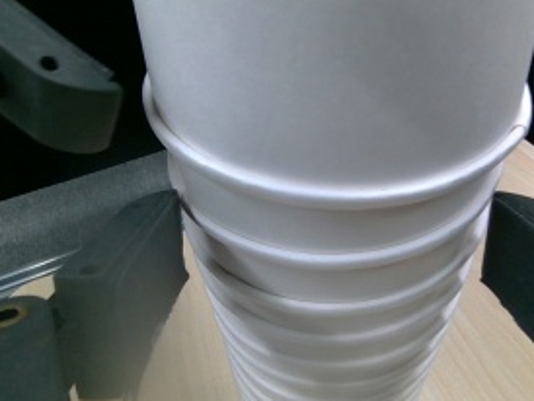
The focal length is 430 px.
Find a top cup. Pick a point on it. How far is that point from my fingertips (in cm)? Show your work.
Where the fingertips would meet: at (329, 213), depth ≈ 11.2 cm
Top cup: at (338, 65), depth ≈ 5.7 cm
Forward = object depth − fingertip depth = 5.7 − 11.2 = -5.5 cm
Right of the fingertips ≈ -0.3 cm
Down from the fingertips ≈ -2.3 cm
Distance = √(forward² + right² + down²) = √((-5.5)² + (-0.3)² + (-2.3)²) = 6.0 cm
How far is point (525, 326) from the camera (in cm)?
8.8
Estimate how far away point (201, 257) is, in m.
0.100
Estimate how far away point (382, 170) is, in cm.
6.7
